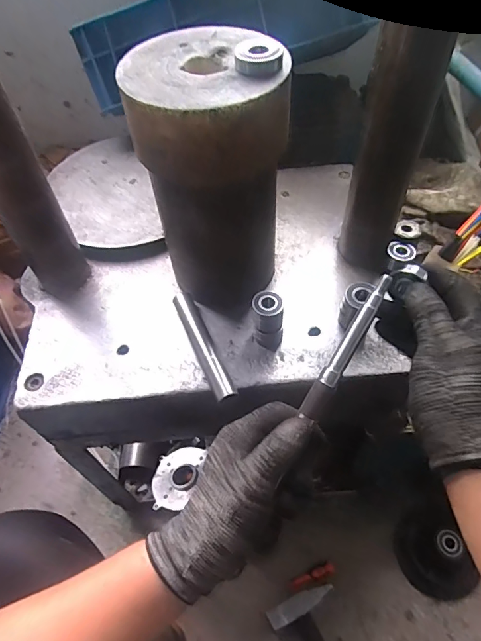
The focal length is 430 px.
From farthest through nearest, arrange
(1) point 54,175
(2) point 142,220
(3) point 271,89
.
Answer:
1. (1) point 54,175
2. (2) point 142,220
3. (3) point 271,89

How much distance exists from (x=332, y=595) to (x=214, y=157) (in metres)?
0.73

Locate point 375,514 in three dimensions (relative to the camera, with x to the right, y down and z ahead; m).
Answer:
(0.241, 0.347, 0.769)

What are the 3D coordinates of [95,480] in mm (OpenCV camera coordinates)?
(-226, 250, 672)

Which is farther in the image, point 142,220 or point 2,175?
point 142,220

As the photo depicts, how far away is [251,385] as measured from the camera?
1.542 feet

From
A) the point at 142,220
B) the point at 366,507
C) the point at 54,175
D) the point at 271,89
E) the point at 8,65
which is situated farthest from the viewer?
the point at 8,65

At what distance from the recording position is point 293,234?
60.6cm

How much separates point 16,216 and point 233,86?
27.6cm

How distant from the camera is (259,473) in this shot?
11.79 inches

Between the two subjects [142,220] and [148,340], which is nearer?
[148,340]

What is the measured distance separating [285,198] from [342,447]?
0.47 m

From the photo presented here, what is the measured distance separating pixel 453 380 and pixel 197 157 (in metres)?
0.27

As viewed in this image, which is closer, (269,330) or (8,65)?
(269,330)

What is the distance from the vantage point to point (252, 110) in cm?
33.8

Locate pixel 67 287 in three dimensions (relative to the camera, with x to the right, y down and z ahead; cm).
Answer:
(-22.4, -4.2, 55.8)

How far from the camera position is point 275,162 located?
419mm

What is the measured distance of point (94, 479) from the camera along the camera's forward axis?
2.194 feet

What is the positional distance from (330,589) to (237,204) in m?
0.67

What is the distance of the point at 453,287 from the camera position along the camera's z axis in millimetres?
353

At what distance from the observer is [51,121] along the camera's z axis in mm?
1007

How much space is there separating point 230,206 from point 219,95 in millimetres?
103

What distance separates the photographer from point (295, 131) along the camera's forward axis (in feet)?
2.63
